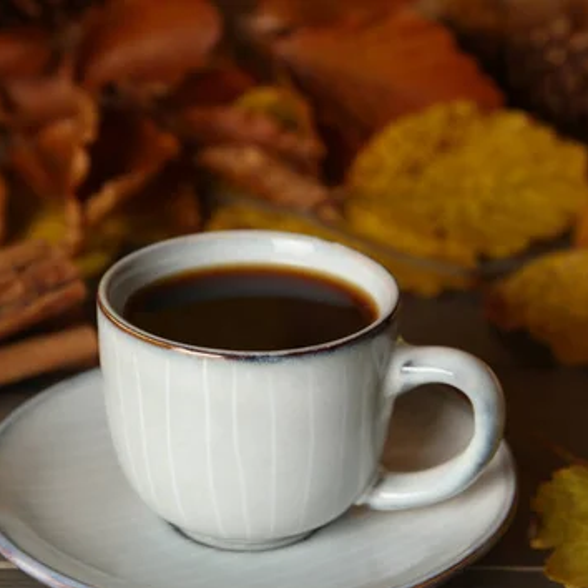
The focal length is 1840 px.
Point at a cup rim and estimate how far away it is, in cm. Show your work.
Location: (230, 352)
Edge pixels: (97, 296), (399, 306)
Apparent size = sqrt((399 - 97)**2 + (306 - 296)**2) = 302 px
Actual size ~ 8.1 cm
Depth = focal length * actual size / apparent size = 1840 * 8.1 / 302 = 49.4 cm
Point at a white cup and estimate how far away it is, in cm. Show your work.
Location: (274, 404)
Edge pixels: (105, 377), (497, 441)
Apparent size = sqrt((497 - 105)**2 + (441 - 377)**2) = 397 px
Actual size ~ 10.6 cm
Depth = focal length * actual size / apparent size = 1840 * 10.6 / 397 = 49.1 cm
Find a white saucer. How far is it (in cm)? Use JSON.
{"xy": [196, 583], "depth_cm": 48.6}
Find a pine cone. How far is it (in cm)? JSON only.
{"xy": [580, 80], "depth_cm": 81.5}
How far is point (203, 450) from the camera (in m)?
0.484
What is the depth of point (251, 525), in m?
0.496
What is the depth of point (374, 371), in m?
0.494
